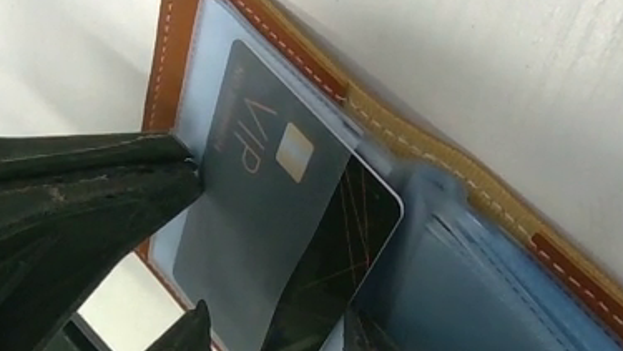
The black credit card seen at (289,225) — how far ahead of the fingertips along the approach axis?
Approx. 15 millimetres.
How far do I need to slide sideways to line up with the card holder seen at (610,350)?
54 millimetres right, roughly.
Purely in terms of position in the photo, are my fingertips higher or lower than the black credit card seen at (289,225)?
In the photo, the fingertips appear lower than the black credit card seen at (289,225).
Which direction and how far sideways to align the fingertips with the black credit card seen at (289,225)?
3 millimetres right, roughly.
